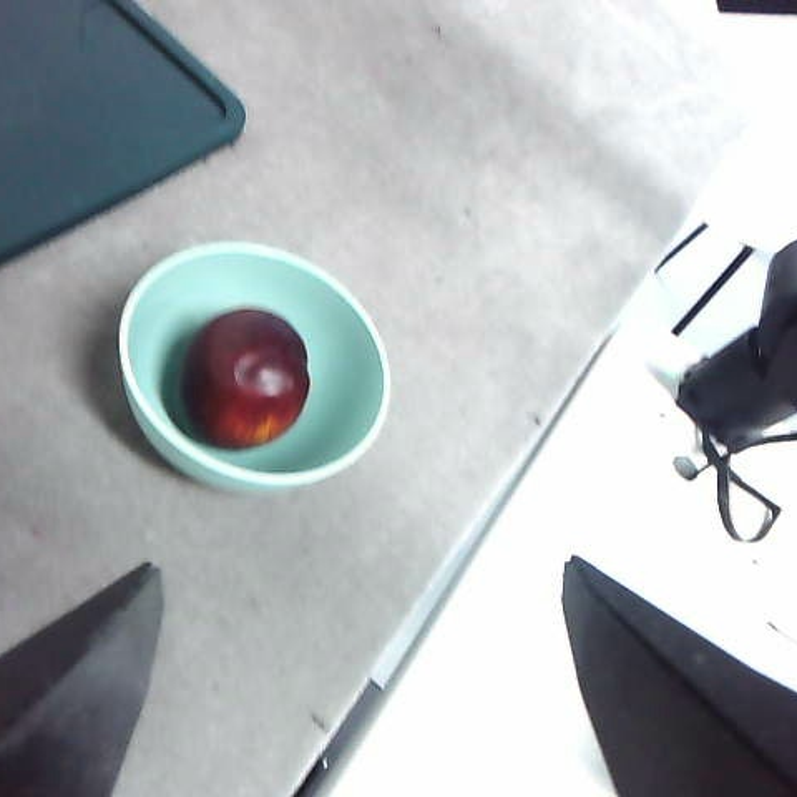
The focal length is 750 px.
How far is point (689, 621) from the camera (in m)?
0.431
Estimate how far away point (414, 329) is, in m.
0.448
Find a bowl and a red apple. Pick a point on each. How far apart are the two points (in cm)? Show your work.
Bowl: pixel (210, 281), depth ~ 36.1 cm
Red apple: pixel (246, 361), depth ~ 32.2 cm
Difference in the image plane ~ 4.7 cm
Depth difference = 36.1 - 32.2 = 3.9 cm
Distance = sqrt(difference in the image plane**2 + depth difference**2) = sqrt(4.7**2 + 3.9**2) = 6.1 cm
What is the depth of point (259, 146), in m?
0.468
